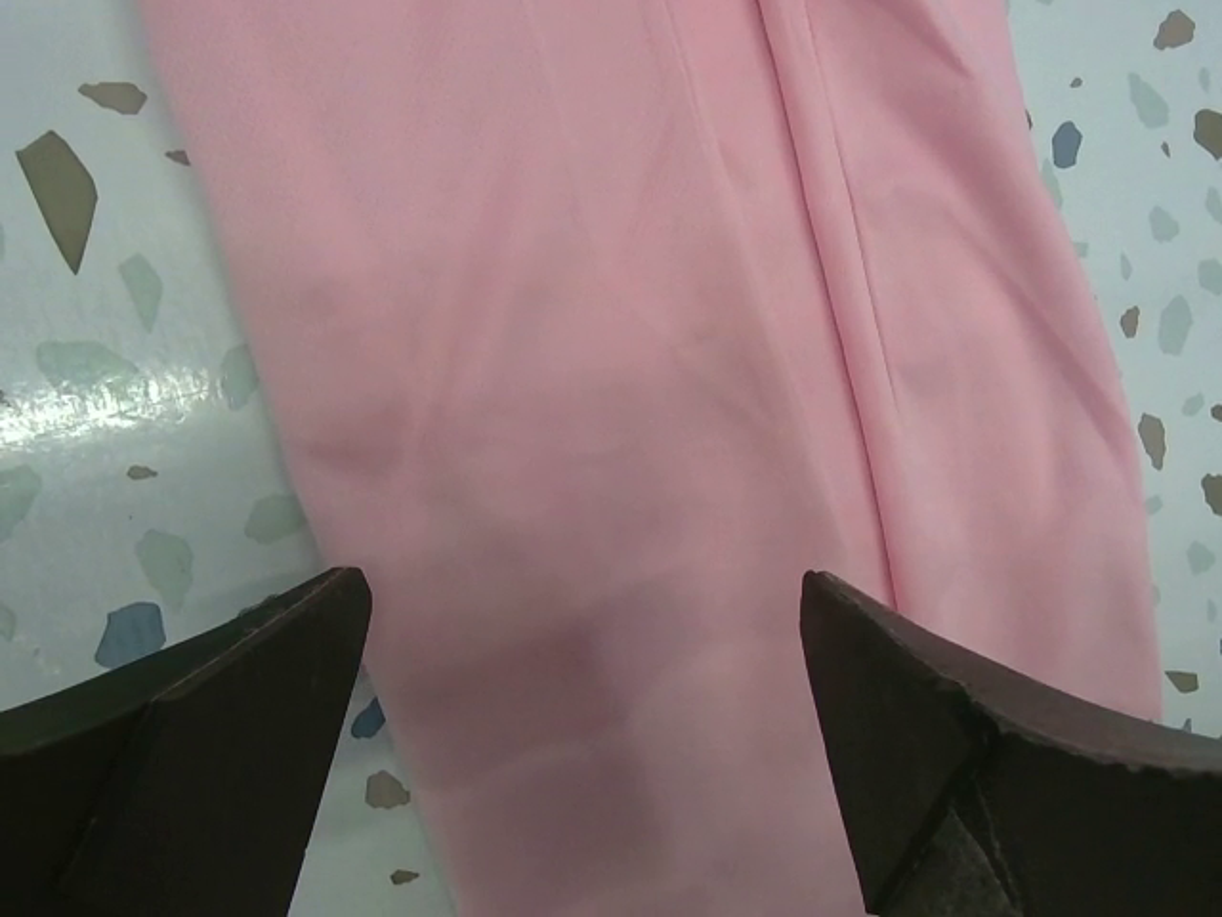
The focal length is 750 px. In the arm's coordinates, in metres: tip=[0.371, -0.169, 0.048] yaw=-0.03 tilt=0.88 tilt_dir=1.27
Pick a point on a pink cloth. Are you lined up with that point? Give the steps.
Pink cloth: at (655, 310)
Spot straight below the gripper: (543, 564)
Error right in the picture ~ 0.029 m
Error up in the picture ~ 0.063 m
Picture right, in the arm's axes = (cos(yaw), sin(yaw)) = (cos(-0.03), sin(-0.03)) = (1.000, -0.030)
Picture up, in the arm's axes = (-sin(yaw), cos(yaw)) = (0.030, 1.000)
Move = error right * picture right + error up * picture up = 0.029 * (1.000, -0.030) + 0.063 * (0.030, 1.000) = (0.031, 0.062) m
Goal = tip + move = (0.371, -0.169) + (0.031, 0.062) = (0.402, -0.107) m
Distance to move = sqrt(0.031**2 + 0.062**2) = 0.069 m
Lined up (within 0.02 m)? 0.069 >= 0.02, so no
